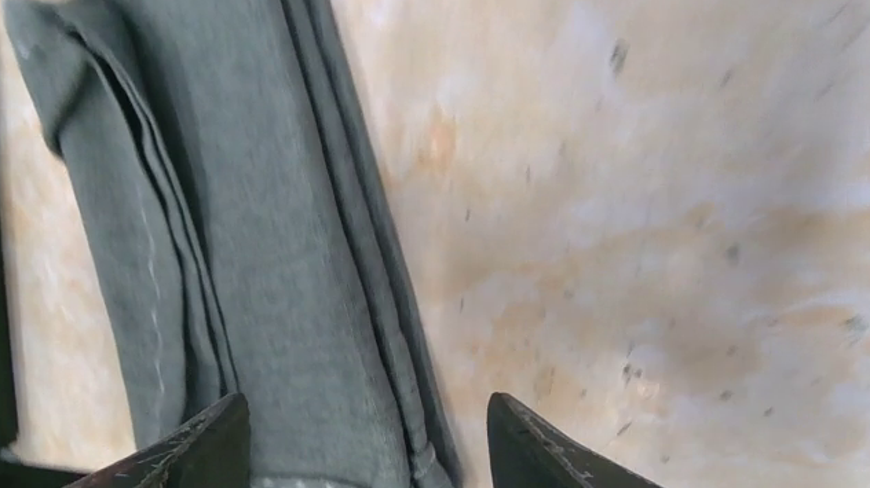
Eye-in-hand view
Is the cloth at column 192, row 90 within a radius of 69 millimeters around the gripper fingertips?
no
